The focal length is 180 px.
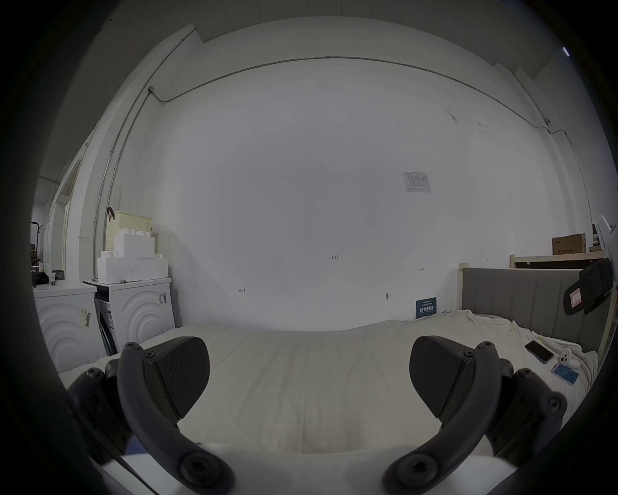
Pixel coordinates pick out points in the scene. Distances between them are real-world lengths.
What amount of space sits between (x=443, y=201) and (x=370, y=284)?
0.870 meters

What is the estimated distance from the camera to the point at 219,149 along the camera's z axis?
1.290 metres

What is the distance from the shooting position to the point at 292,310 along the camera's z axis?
45.88 inches

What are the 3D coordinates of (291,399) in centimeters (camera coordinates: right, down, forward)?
(-5.8, 47.8, 44.5)

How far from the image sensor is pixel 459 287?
1043 mm

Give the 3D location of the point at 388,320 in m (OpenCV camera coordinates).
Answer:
(0.540, 0.494, 1.103)

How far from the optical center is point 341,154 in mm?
1212

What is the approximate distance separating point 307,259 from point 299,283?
0.166 meters

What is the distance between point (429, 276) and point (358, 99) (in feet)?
5.235

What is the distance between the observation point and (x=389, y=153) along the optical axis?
1.189 m

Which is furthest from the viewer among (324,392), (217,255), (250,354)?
(217,255)

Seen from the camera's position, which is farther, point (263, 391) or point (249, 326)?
point (249, 326)

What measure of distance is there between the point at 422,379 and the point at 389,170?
4.569ft

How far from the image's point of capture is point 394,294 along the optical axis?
1126 millimetres

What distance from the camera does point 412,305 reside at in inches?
43.67

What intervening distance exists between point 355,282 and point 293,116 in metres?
1.387

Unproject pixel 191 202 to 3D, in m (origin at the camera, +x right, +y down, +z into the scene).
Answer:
(-0.979, -0.374, 1.280)

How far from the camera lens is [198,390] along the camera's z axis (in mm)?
58

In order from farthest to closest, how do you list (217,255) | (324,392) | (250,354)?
1. (217,255)
2. (250,354)
3. (324,392)

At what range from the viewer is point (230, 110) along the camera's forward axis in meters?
1.316

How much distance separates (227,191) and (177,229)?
1.839 ft

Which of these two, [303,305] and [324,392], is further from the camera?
[303,305]

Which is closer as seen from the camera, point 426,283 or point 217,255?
point 426,283
